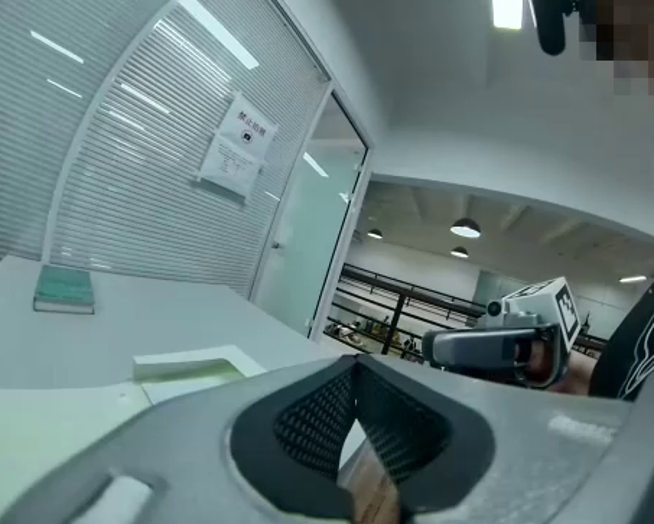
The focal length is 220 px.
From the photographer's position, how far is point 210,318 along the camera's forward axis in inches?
29.30

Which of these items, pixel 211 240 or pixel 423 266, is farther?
pixel 423 266

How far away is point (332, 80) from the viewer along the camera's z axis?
1377 mm

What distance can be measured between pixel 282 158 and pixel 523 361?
1.478 meters

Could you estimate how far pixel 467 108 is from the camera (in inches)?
73.37

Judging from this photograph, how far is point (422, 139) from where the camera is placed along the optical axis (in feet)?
6.898

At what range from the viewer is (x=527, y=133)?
150.6 centimetres

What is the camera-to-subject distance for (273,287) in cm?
171.3

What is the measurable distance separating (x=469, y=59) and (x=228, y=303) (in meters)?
3.138

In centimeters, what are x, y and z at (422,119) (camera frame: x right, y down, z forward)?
(110.0, -172.5, 213.3)

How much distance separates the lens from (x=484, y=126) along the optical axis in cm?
175.8

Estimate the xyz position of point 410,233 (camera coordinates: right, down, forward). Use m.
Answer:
(2.202, -0.761, 5.417)

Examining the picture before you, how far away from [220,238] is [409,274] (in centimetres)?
517.4

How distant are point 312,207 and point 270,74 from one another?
1.040m

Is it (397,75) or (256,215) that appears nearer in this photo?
(256,215)

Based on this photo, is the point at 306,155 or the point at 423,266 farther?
the point at 423,266

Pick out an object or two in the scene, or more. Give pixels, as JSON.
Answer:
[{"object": "folder", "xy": [46, 425]}]

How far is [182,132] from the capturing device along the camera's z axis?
0.813 meters
